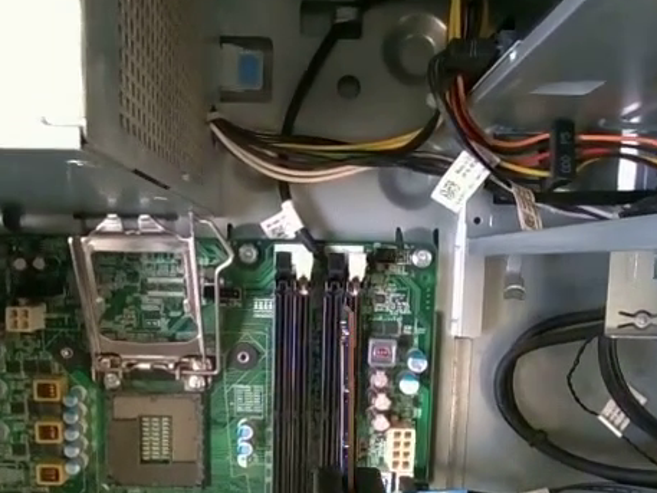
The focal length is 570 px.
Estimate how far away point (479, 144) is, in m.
0.200
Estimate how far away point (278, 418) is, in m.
0.240
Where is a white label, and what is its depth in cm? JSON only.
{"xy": [466, 176], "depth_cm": 20.8}
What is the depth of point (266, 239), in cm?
23.7
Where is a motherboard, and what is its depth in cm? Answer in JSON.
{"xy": [72, 401], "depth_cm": 23.5}
